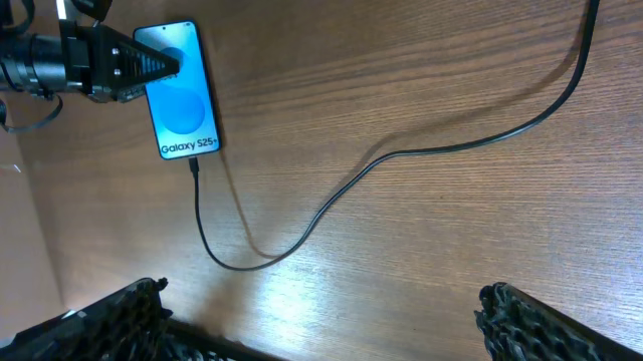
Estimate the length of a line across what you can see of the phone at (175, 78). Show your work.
Actual size ≈ 15.9 cm
Edge pixels: (164, 24), (192, 155)
Size in the image = √((192 − 164)² + (155 − 24)²) = 134 px
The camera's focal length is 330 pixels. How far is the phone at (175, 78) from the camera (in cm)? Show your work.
Distance from the camera = focal length × actual size / size in the image = 330 × 15.9 / 134 = 39.2 cm
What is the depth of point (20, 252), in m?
0.812
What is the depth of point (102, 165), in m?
0.600
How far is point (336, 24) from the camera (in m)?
0.297
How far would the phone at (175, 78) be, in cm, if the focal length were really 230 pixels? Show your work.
Distance from the camera = focal length × actual size / size in the image = 230 × 15.9 / 134 = 27.3 cm
